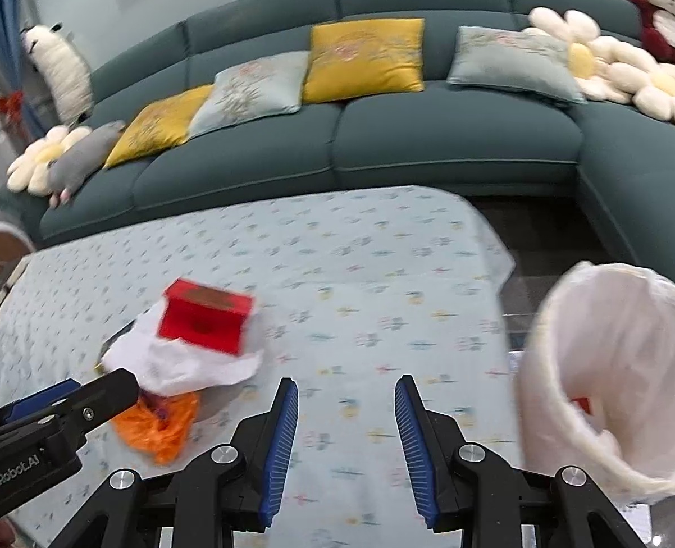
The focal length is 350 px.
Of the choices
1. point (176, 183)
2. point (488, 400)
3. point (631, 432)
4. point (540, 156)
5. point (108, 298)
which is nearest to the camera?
point (488, 400)

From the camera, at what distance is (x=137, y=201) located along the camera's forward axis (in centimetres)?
103.0

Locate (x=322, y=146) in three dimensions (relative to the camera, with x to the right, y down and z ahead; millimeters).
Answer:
(-41, -342, 894)

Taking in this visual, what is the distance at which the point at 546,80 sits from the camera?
2.540ft

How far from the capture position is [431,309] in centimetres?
33.6

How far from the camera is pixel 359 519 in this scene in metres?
0.21

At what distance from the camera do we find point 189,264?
0.48 meters

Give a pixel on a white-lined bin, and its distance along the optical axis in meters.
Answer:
(629, 374), 0.321 meters

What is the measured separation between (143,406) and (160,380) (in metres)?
0.05

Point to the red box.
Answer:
(205, 318)

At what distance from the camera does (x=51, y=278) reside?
58.4 centimetres

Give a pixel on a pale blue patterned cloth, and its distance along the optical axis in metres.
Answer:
[342,274], 0.398 metres

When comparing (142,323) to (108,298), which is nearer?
(142,323)

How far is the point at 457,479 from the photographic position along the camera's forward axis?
0.07 meters

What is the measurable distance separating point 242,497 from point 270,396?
24.5 cm

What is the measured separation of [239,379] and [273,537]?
0.470ft

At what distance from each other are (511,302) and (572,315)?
0.57 m

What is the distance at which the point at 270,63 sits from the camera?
3.595 ft

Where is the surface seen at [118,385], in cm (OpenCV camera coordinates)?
(-10.2, 4.9, 13.2)

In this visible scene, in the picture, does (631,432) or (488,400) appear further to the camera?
(631,432)

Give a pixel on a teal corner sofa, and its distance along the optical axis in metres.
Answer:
(398, 149), 0.842 metres
